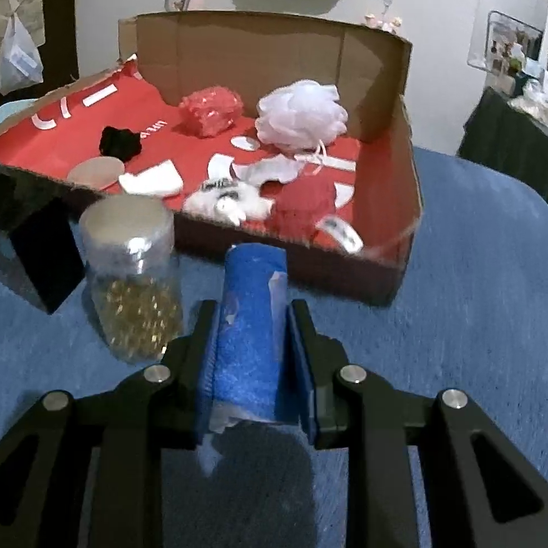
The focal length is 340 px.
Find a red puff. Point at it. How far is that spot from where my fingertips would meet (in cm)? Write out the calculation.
Where the fingertips would meet: pixel (255, 317), depth ≈ 12.9 cm
Red puff: pixel (209, 111), depth ≈ 34.3 cm
Forward = object depth - fingertip depth = 34.3 - 12.9 = 21.4 cm
Right of the fingertips ≈ -4.6 cm
Down from the fingertips ≈ -15.5 cm
Distance = √(forward² + right² + down²) = √(21.4² + (-4.6)² + (-15.5)²) = 26.8 cm
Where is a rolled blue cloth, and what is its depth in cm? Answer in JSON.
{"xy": [249, 327], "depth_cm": 10.5}
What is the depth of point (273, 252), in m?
0.13
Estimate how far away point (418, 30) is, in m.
0.95
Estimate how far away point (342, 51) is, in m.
0.34
